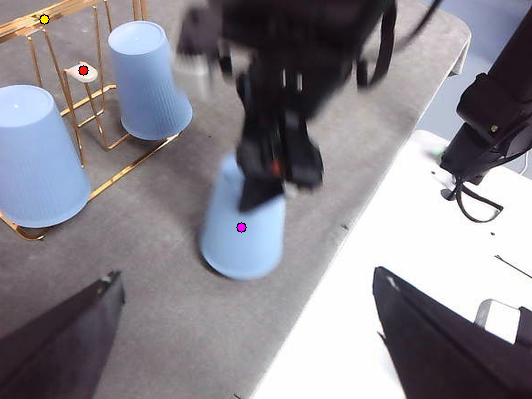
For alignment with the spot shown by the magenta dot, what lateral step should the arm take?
left by 0.8cm
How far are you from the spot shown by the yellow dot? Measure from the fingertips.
around 34.7cm
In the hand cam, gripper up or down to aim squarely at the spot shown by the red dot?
up
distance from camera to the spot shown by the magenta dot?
around 35.2cm
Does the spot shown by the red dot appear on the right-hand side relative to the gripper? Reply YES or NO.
NO
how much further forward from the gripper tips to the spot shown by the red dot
around 28.0cm
